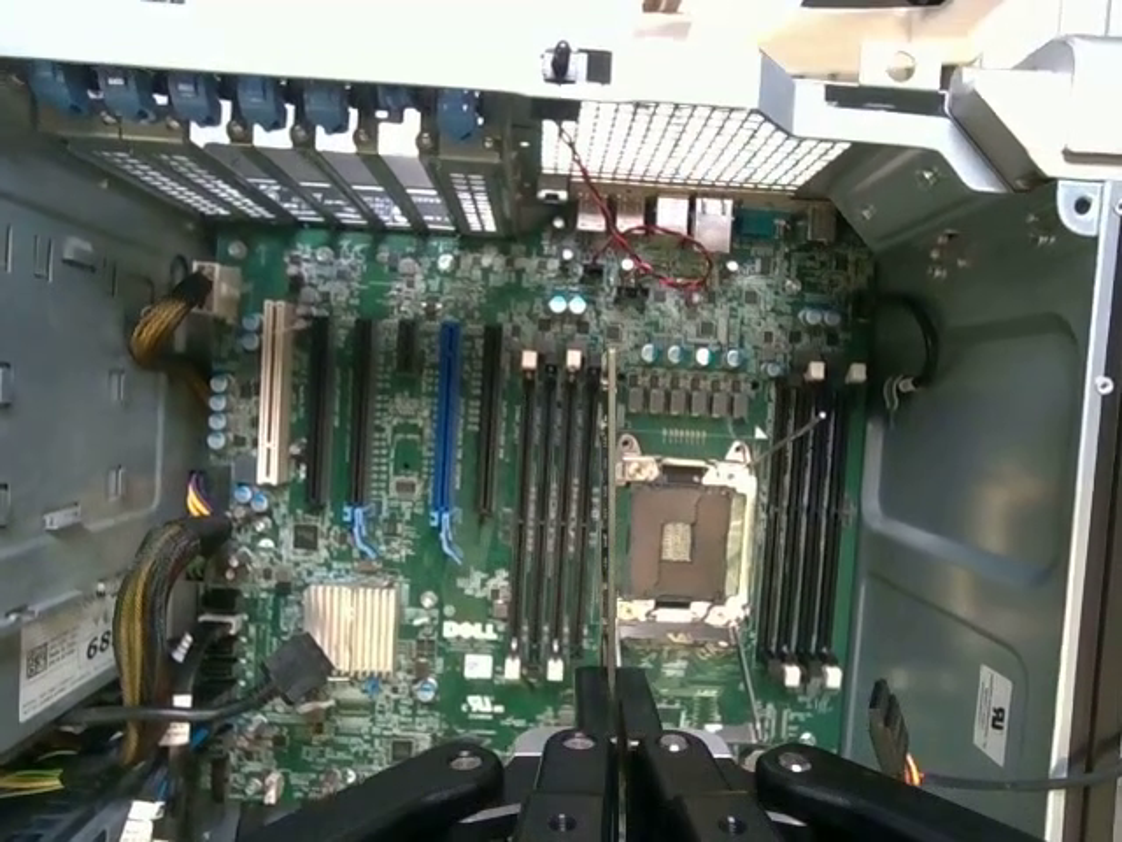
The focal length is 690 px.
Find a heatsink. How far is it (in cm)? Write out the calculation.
Pixel: (347, 618)
Edge pixels: (350, 585), (350, 676)
Span in the image = 676 - 585 = 91 px
Physical span ~ 4.4 cm
Depth = focal length * physical span / span in the image = 690 * 4.4 / 91 = 33.4 cm
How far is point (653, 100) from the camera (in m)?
0.19
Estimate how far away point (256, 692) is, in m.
0.28
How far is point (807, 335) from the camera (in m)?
0.34
